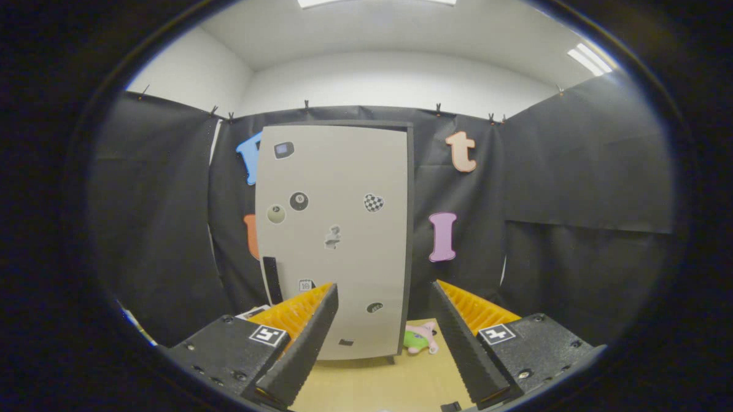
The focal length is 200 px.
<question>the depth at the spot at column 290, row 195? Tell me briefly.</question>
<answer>462 mm from the camera.</answer>
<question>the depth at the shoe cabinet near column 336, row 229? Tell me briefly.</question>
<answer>472 mm from the camera.</answer>
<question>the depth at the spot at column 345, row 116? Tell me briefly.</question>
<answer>1030 mm from the camera.</answer>
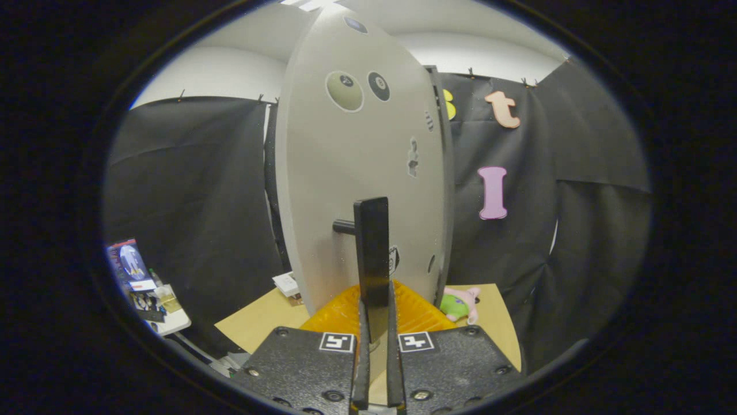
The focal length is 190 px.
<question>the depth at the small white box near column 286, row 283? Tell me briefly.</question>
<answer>719 mm from the camera.</answer>
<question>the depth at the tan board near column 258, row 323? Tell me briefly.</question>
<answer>512 mm from the camera.</answer>
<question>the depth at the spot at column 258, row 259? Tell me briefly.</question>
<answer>1015 mm from the camera.</answer>
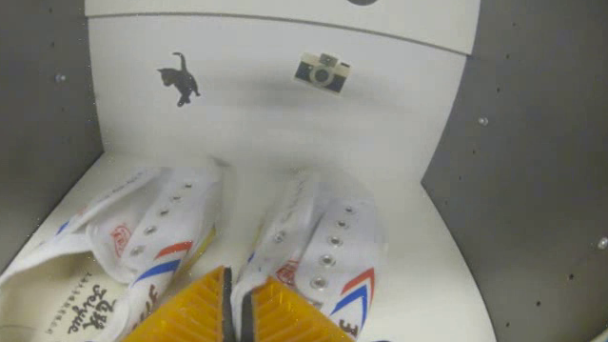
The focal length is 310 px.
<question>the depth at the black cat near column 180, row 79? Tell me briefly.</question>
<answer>234 mm from the camera.</answer>
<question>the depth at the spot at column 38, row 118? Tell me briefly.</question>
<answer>153 mm from the camera.</answer>
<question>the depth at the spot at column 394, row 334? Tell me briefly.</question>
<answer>159 mm from the camera.</answer>
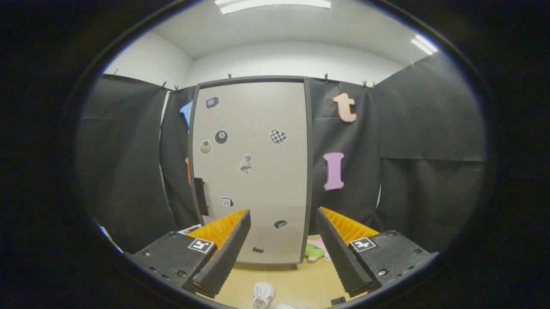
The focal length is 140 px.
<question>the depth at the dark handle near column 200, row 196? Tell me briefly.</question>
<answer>382 mm from the camera.</answer>
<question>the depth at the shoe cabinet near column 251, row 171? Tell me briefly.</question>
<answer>398 mm from the camera.</answer>
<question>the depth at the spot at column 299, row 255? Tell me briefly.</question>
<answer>402 mm from the camera.</answer>
